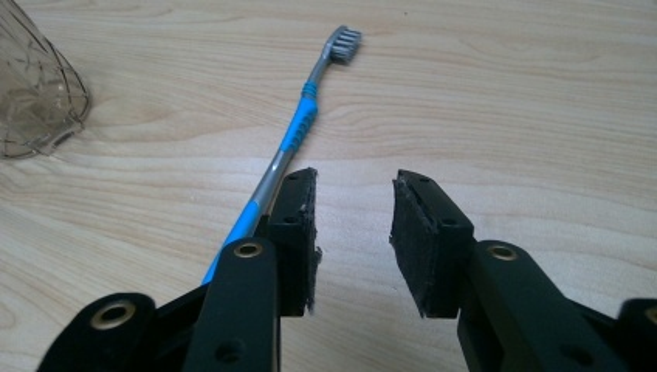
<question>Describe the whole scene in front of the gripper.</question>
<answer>A blue and grey toothbrush lies diagonally on a light wood-grain surface, partly hidden by the left gripper jaw. Part of a clear glass vessel is visible at the upper left. Two black gripper jaws reach in from the bottom of the view.</answer>
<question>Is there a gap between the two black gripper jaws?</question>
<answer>Yes, the two jaws are held apart with a gap between them.</answer>
<question>So how far away from us is the spot at (343, 248) in this picture in cm?</question>
<answer>15.0</answer>
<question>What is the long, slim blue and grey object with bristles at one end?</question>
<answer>A toothbrush.</answer>
<question>From this vantage point, how far off is the mug seen at (34, 86) in cm?</question>
<answer>17.8</answer>
<question>Find the difference in distance from the camera, the spot at (197, 86) versus the spot at (465, 251). (Unit: cm)</question>
<answer>14.2</answer>
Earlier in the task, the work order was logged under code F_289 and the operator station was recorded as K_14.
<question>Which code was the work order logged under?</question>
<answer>The work order was logged under code F_289.</answer>
